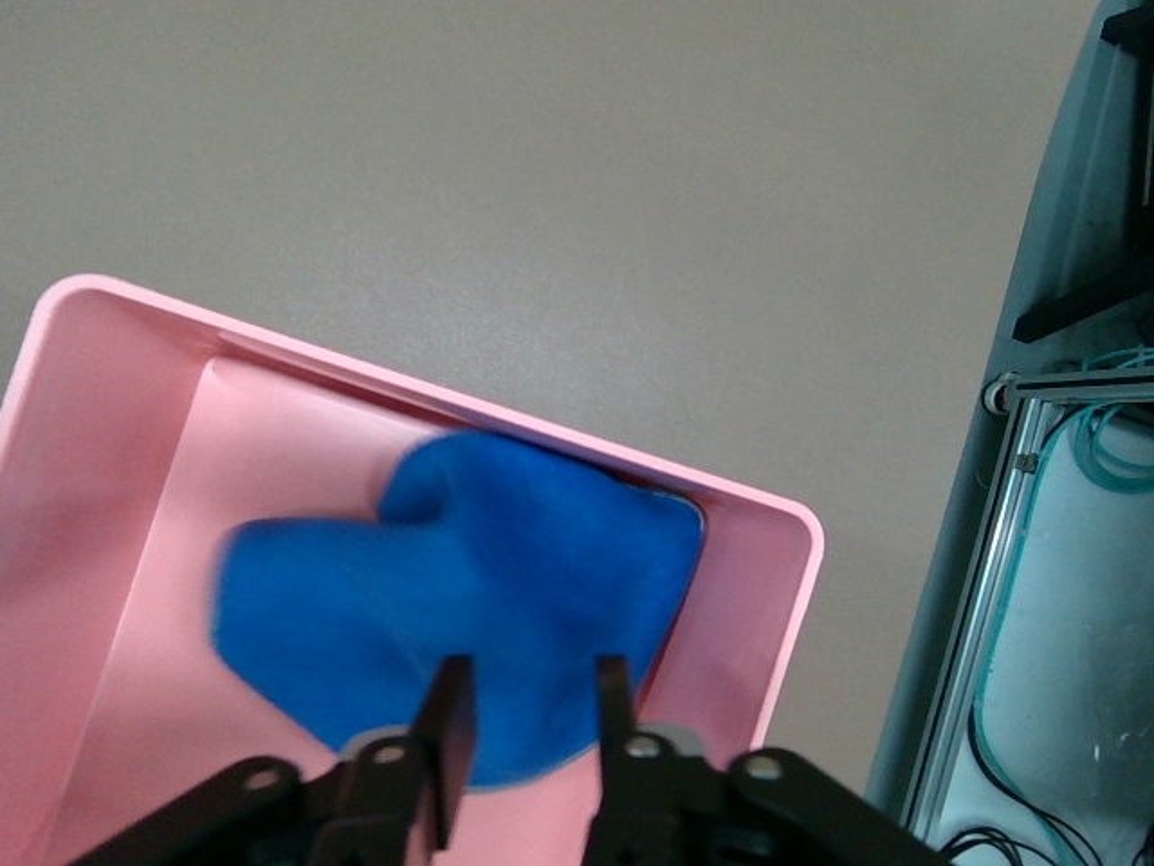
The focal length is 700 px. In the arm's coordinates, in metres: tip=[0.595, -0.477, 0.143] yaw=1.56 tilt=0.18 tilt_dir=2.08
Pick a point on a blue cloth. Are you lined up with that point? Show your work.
Blue cloth: at (511, 554)
Where the gripper would land: (508, 592)
Gap right in the picture ≈ 0.001 m
Gap up in the picture ≈ 0.014 m
Picture right, in the arm's axes = (cos(yaw), sin(yaw)) = (cos(1.56), sin(1.56)) = (0.011, 1.000)
Picture up, in the arm's axes = (-sin(yaw), cos(yaw)) = (-1.000, 0.011)
Move = gap right * picture right + gap up * picture up = 0.001 * (0.011, 1.000) + 0.014 * (-1.000, 0.011) = (-0.014, 0.001) m
Goal = tip + move = (0.595, -0.477) + (-0.014, 0.001) = (0.581, -0.476) m
Length of the move = sqrt((-0.014)^2 + 0.001^2) = 0.014 m
Lined up (within 0.02 m)? 0.014 < 0.02, so yes
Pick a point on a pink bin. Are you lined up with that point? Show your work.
Pink bin: at (166, 423)
Where the gripper would land: (508, 592)
Gap right in the picture ≈ -0.130 m
Gap up in the picture ≈ 0.064 m
Picture right, in the arm's axes = (cos(yaw), sin(yaw)) = (cos(1.56), sin(1.56)) = (0.011, 1.000)
Picture up, in the arm's axes = (-sin(yaw), cos(yaw)) = (-1.000, 0.011)
Move = gap right * picture right + gap up * picture up = -0.130 * (0.011, 1.000) + 0.064 * (-1.000, 0.011) = (-0.065, -0.129) m
Goal = tip + move = (0.595, -0.477) + (-0.065, -0.129) = (0.530, -0.606) m
Length of the move = sqrt((-0.065)^2 + (-0.129)^2) = 0.144 m
Lined up (within 0.02 m)? 0.144 >= 0.02, so no
